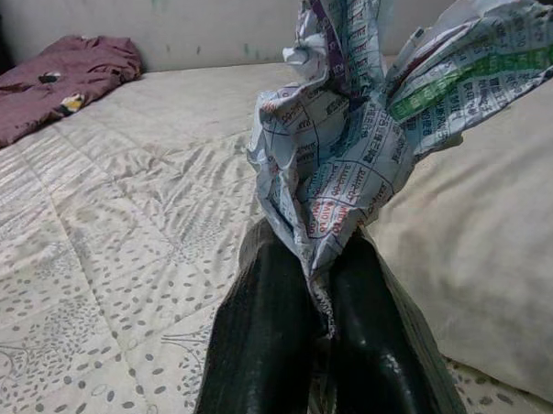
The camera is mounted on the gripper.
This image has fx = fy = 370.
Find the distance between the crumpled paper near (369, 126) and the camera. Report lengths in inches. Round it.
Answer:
3 inches
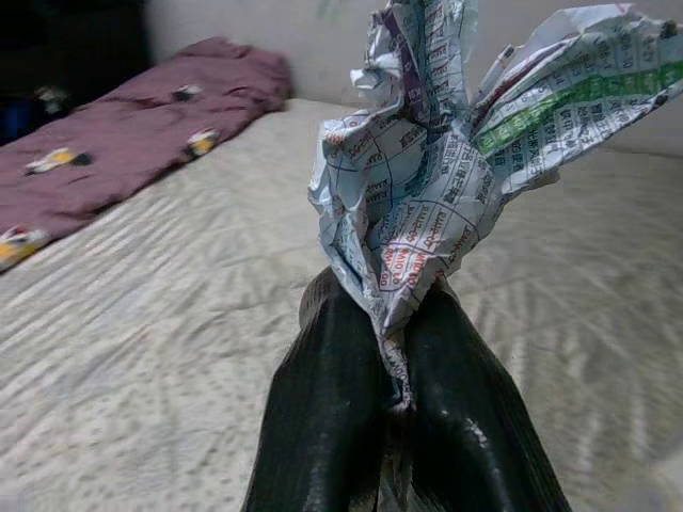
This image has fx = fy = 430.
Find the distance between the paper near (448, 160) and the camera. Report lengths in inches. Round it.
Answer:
3 inches
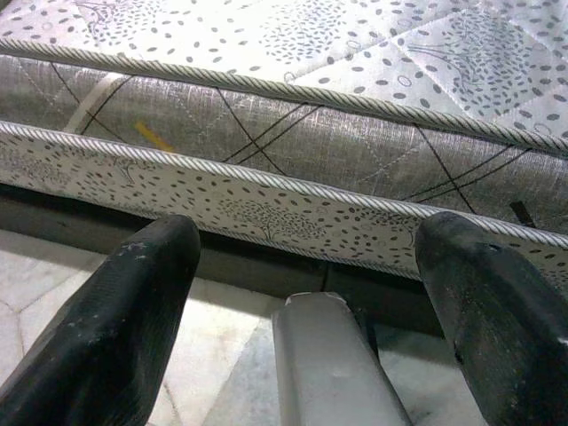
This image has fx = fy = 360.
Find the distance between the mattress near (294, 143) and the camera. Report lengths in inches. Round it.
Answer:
10 inches
